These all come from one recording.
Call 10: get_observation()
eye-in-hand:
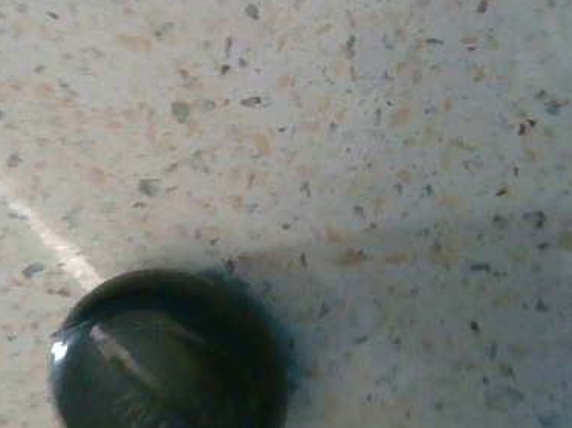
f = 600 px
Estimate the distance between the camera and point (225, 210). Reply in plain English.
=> Relative to the camera, point (225, 210) sits at a depth of 12.0 cm.
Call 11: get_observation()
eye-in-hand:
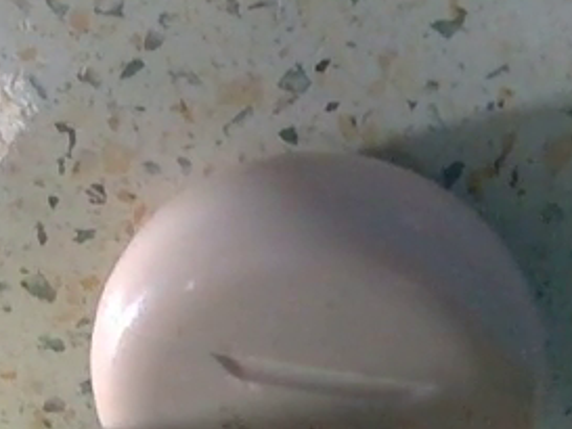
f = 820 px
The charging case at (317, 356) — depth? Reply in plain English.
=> Along the camera's viewing axis, the charging case at (317, 356) is 8.1 cm out.
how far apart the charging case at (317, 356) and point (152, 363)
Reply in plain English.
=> In the real scene, the charging case at (317, 356) and point (152, 363) are separated by 1.7 cm, point to point.
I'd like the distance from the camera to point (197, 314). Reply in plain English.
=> The camera is separated from point (197, 314) by 8.1 cm.
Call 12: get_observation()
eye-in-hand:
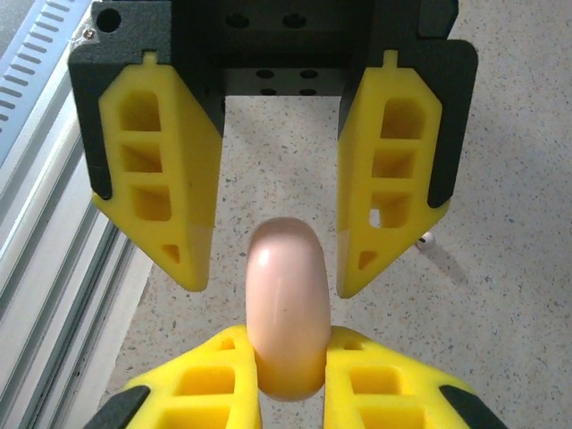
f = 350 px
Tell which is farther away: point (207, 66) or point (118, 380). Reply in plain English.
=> When point (207, 66) and point (118, 380) are compared by camera distance, the farther is point (118, 380).
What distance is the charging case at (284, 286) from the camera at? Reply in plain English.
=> The charging case at (284, 286) has a depth from the camera of 7.7 cm.
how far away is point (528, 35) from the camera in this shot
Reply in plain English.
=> The scene depth at point (528, 35) is 38.8 cm.
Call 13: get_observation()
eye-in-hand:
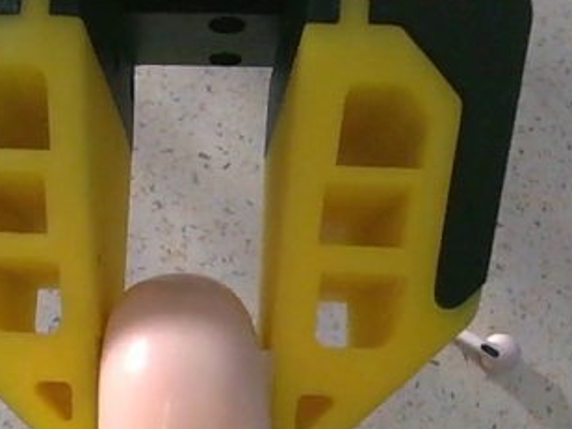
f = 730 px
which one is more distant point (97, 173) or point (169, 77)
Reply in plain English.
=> Between point (97, 173) and point (169, 77), the object deeper in the scene is point (169, 77).
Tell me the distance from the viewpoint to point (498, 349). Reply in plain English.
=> Point (498, 349) appears at a camera distance of 30.6 cm.
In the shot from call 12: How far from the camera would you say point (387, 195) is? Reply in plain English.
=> From the lens, point (387, 195) is about 9.3 cm away.
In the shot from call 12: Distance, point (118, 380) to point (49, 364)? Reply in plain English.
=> Measured in 3D, the distance from point (118, 380) to point (49, 364) is 4.8 cm.
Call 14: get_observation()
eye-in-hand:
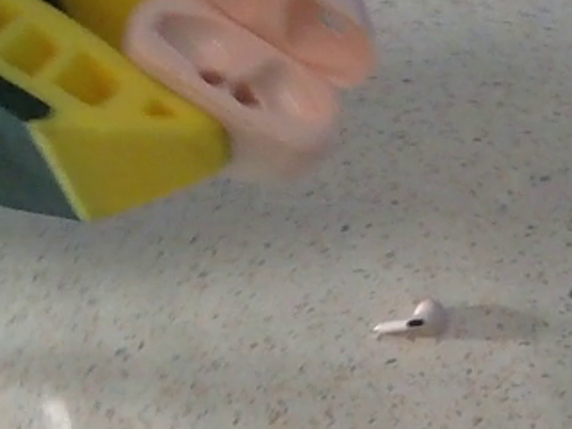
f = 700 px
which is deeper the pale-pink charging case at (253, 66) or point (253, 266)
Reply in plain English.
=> From the camera's viewpoint, the farther of the pale-pink charging case at (253, 66) and point (253, 266) is point (253, 266).
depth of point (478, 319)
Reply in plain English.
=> The distance between the lens and point (478, 319) is 31.8 cm.
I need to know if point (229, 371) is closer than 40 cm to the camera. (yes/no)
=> yes
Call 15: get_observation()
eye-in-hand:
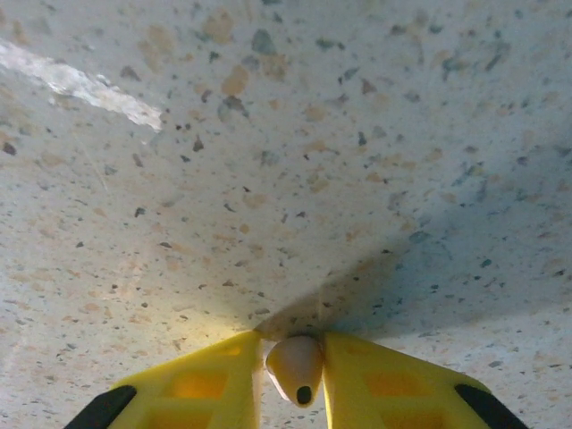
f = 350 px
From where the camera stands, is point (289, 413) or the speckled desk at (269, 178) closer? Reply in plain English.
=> Between point (289, 413) and the speckled desk at (269, 178), the one that comes first in depth is the speckled desk at (269, 178).
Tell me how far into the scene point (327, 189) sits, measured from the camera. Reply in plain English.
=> Judging by eye, point (327, 189) is 6.1 cm from the camera.
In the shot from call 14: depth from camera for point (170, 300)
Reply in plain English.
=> Point (170, 300) has a depth from the camera of 34.8 cm.
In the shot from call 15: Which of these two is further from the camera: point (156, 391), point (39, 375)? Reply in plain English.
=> Of the pair point (156, 391) and point (39, 375), the one farther out is point (39, 375).
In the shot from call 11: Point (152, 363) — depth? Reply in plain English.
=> Looking through the camera, point (152, 363) is about 8.3 cm away.
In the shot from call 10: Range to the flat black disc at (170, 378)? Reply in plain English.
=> From the lens, the flat black disc at (170, 378) is about 10.6 cm away.
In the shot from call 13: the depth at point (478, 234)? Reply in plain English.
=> Point (478, 234) appears at a camera distance of 9.4 cm.
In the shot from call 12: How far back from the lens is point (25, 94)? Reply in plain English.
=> The scene depth at point (25, 94) is 27.7 cm.
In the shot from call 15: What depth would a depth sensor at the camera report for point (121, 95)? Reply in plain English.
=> The depth of point (121, 95) is 5.0 cm.
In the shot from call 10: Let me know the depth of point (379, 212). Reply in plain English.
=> Relative to the camera, point (379, 212) sits at a depth of 11.4 cm.
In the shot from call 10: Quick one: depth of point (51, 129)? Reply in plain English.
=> In camera coordinates, point (51, 129) has a depth of 12.4 cm.
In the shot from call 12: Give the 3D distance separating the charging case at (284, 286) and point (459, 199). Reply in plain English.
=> The distance separating the charging case at (284, 286) and point (459, 199) is roughly 30.0 cm.
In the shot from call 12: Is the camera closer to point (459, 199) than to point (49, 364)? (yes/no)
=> no
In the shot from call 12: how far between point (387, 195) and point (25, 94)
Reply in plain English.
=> The segment joining point (387, 195) and point (25, 94) has a length of 31.3 cm.
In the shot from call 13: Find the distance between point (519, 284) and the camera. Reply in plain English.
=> From where the picture was taken, point (519, 284) is about 33.3 cm away.
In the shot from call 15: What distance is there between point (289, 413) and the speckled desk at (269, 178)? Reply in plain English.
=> distance from point (289, 413) to the speckled desk at (269, 178) is roughly 10.0 cm
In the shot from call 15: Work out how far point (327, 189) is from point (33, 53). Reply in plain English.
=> Measured point to point, point (327, 189) and point (33, 53) are 4.7 cm apart.
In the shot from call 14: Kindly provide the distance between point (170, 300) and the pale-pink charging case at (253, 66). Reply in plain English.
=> Measured point to point, point (170, 300) and the pale-pink charging case at (253, 66) are 21.1 cm apart.
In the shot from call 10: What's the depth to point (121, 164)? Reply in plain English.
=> Point (121, 164) appears at a camera distance of 12.2 cm.
